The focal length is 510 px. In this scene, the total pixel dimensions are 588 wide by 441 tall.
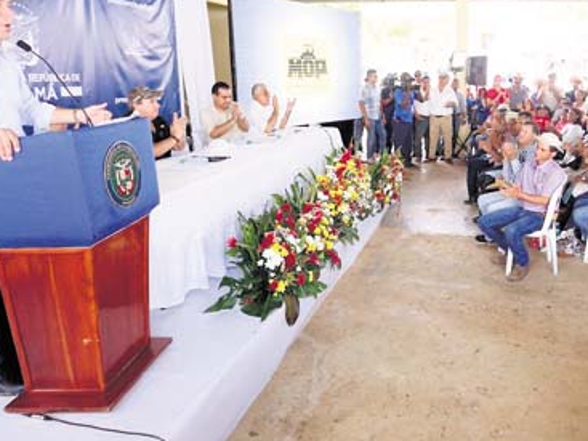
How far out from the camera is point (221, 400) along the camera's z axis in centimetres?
226

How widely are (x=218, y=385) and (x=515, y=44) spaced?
1514 centimetres

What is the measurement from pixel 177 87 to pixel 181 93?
0.12 m

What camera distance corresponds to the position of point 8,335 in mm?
2146

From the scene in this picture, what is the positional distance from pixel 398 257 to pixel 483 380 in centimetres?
189

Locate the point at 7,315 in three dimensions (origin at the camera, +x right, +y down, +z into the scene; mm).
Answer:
(-1013, 332, 1992)

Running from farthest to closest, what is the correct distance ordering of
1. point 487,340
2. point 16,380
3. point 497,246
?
point 497,246 → point 487,340 → point 16,380

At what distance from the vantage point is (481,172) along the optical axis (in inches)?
234

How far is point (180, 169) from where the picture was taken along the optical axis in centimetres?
338

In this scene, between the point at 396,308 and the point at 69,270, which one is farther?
the point at 396,308

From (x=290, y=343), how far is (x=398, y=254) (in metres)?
1.76

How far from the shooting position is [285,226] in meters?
3.01

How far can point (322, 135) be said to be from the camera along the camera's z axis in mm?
5431

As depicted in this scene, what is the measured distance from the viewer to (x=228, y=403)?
2.33 meters

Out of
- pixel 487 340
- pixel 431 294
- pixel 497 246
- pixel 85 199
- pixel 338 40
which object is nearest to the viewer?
pixel 85 199

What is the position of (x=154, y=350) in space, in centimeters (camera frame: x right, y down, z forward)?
(-59, 56, 236)

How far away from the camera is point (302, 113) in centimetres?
747

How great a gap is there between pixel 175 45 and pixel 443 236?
4037 mm

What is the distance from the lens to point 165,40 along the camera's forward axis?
6215 millimetres

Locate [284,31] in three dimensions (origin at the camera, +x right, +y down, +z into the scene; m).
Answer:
(-0.12, -2.62, 6.95)

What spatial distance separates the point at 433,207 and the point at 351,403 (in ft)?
12.9

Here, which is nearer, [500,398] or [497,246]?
[500,398]

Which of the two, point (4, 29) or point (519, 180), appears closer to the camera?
point (4, 29)
